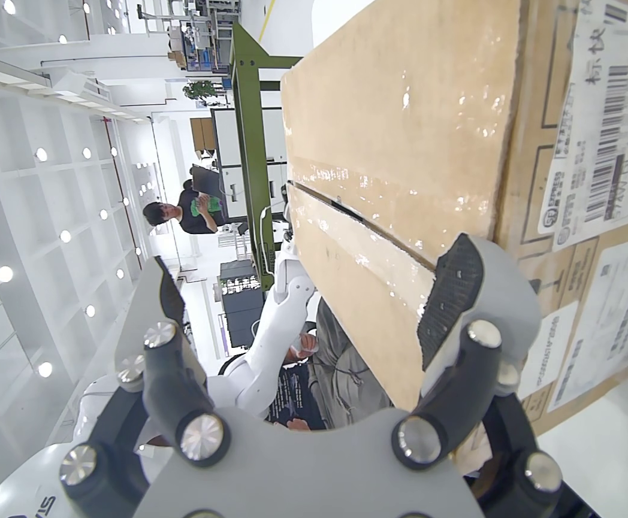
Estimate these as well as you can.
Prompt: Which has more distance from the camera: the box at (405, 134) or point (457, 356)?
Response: box at (405, 134)

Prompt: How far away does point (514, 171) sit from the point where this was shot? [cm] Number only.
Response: 8.2

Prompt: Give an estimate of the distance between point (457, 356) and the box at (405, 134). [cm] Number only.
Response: 9.5

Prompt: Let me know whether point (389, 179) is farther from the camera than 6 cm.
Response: yep

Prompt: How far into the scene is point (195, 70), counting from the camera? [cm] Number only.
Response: 480.1

